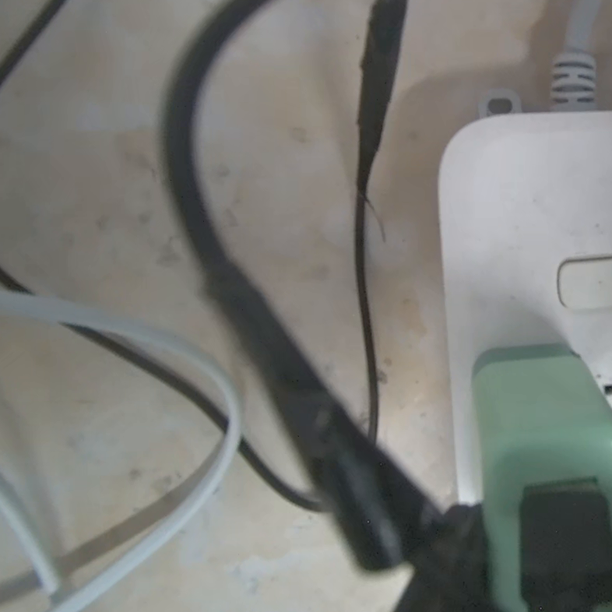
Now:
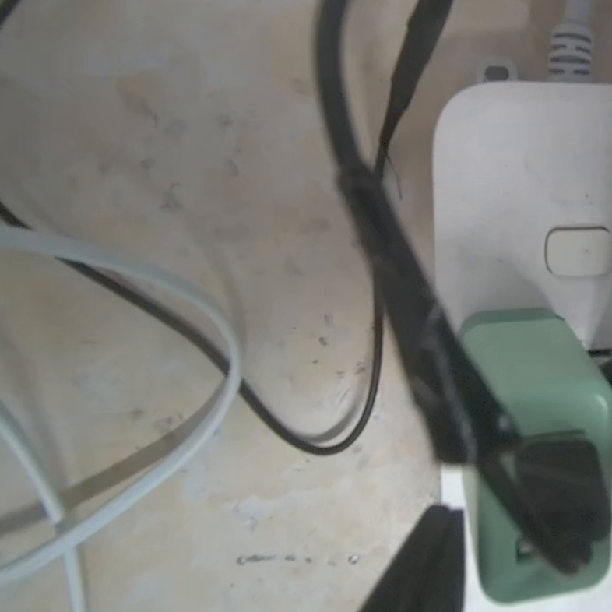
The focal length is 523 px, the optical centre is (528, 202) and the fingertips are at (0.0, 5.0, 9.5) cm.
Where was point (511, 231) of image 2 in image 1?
[521, 266]
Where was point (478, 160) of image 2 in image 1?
[484, 196]
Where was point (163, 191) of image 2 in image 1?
[161, 244]
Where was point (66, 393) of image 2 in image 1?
[63, 454]
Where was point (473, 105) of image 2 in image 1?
[477, 140]
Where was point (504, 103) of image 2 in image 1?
[509, 137]
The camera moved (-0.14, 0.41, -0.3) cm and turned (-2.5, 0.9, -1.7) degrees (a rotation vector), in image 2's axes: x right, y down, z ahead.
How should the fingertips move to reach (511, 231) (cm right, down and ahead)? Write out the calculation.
Match in image 1: (521, 266)
Lens distortion: small, but non-square pixels can throw off triangulation
Depth by eye ≈ 12.0 cm
Right of the camera = (x - centre x) · depth / focal length = (511 - 528) · 12.0 / 523 = -0.4 cm
Down from the camera = (y - centre y) · depth / focal length = (231 - 202) · 12.0 / 523 = 0.7 cm
From the fingertips = (right, down, depth) - fingertips = (-0.4, 0.7, 12.0) - (0.0, 5.0, 9.5) = (-0.4, -4.3, 2.5) cm
Between the fingers? no
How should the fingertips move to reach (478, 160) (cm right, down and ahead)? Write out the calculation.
Match in image 1: (484, 196)
Lens distortion: small, but non-square pixels can throw off triangulation
Depth by eye ≈ 11.8 cm
Right of the camera = (x - centre x) · depth / focal length = (478 - 528) · 11.8 / 523 = -1.1 cm
Down from the camera = (y - centre y) · depth / focal length = (160 - 202) · 11.8 / 523 = -0.9 cm
From the fingertips = (right, down, depth) - fingertips = (-1.1, -0.9, 11.8) - (0.0, 5.0, 9.5) = (-1.1, -5.9, 2.3) cm
Between the fingers? no
